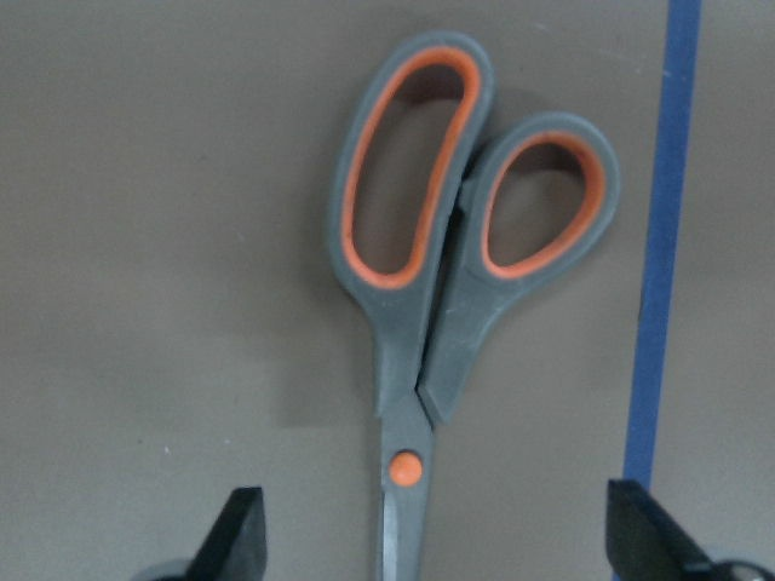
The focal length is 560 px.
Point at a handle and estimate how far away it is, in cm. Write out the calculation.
Pixel: (394, 299)
Edges: (331, 200), (445, 231)
Span in pixels = √((445 - 331)² + (231 - 200)²) = 118 px
True span ≈ 3.2 cm
Distance = focal length × true span / span in pixels = 560 × 3.2 / 118 = 15.2 cm
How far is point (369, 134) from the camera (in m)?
0.151
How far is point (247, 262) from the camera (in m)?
0.158
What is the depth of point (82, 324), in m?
0.156
